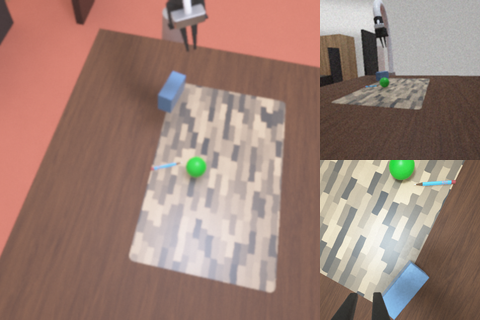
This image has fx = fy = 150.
Going straight from the pencil at <437, 183> to the surface at <446, 224> covers 3.8 inches.
The camera sees the pencil at <437, 183> at a depth of 14.2 inches.
Measured point to point, the ball at <401, 168> and the block at <403, 288> are 9.6 inches apart.
The block at <403, 288> lies at roughly 11.6 inches from the camera.
The estimated depth of the surface at <475, 298> from the camera is 14.0 inches.
Of the pair the ball at <401, 168> and the surface at <430, 176>, the one farther out is the surface at <430, 176>.
Looking through the camera, the surface at <467, 174> is about 14.5 inches away.
